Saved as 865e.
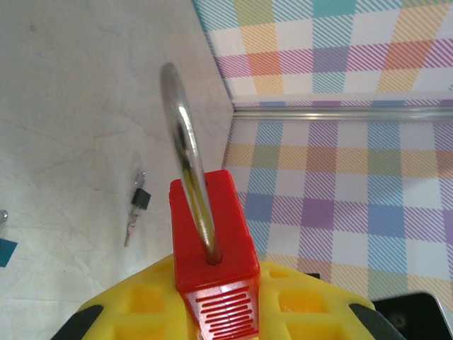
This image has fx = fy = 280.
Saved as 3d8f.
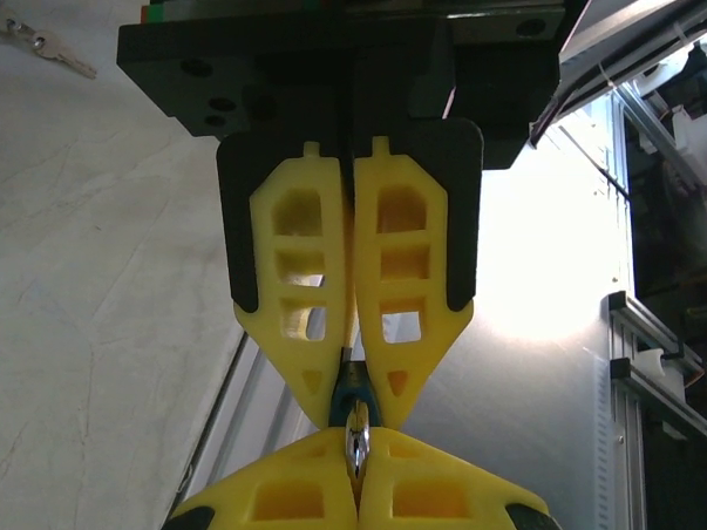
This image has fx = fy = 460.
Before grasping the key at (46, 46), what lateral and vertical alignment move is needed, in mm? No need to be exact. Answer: left: 209 mm, then up: 81 mm
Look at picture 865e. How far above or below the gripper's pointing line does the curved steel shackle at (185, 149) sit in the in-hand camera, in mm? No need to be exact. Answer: up: 51 mm
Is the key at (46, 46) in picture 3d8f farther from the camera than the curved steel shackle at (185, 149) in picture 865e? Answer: yes
